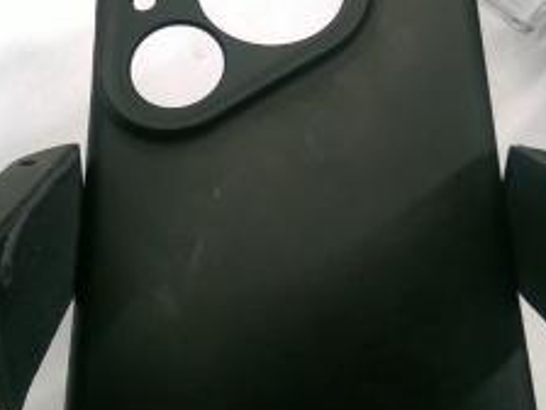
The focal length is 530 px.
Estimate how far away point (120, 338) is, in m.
0.080
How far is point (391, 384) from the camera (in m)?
0.079
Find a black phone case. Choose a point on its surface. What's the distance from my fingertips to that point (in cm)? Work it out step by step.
Where the fingertips would meet: at (284, 198), depth ≈ 11.2 cm
Black phone case: at (298, 330), depth ≈ 8.0 cm
Ahead = object depth − fingertip depth = 8.0 − 11.2 = -3.2 cm
Right of the fingertips ≈ -0.1 cm
Down from the fingertips ≈ 1.8 cm
Total distance = √(ahead² + right² + down²) = √((-3.2)² + (-0.1)² + 1.8²) = 3.7 cm
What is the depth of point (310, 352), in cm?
8.0
